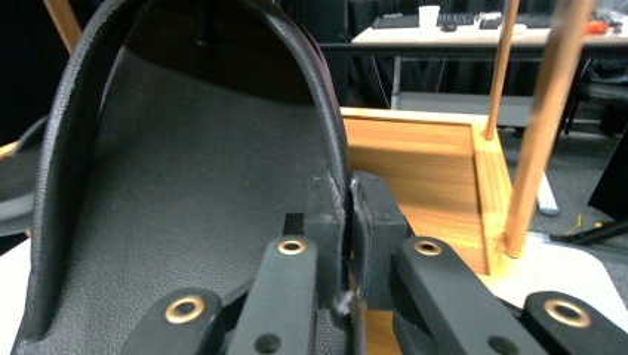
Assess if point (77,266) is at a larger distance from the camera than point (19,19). No
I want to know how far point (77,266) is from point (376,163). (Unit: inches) Roughly 7.8 inches.
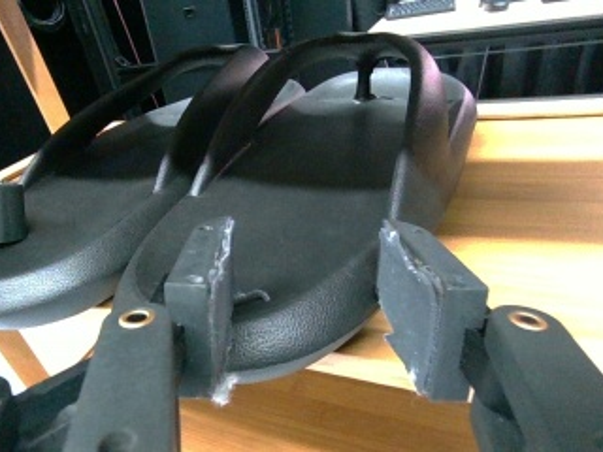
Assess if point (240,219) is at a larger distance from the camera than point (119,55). No
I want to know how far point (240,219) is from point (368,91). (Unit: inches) Roughly 5.6 inches.
